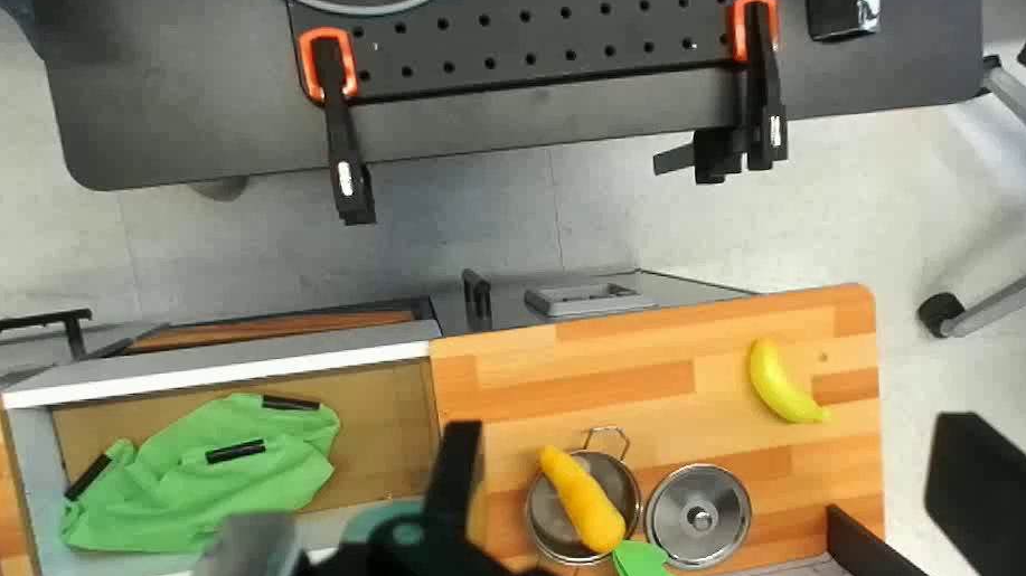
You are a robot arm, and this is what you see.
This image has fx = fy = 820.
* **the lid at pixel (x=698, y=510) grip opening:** 8.9 centimeters
